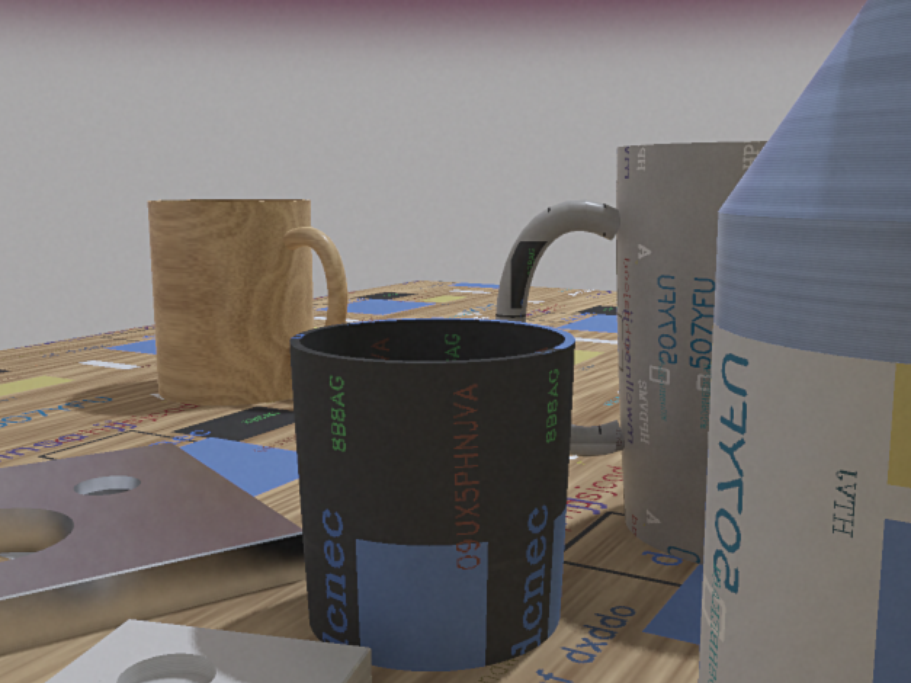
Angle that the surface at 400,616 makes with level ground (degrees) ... 88 deg
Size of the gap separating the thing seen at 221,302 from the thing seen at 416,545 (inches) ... 8 inches
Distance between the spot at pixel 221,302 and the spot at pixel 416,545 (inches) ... 12 inches
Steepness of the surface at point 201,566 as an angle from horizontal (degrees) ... 90 deg
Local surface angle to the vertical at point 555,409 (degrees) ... 2 deg
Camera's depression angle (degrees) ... 9 deg
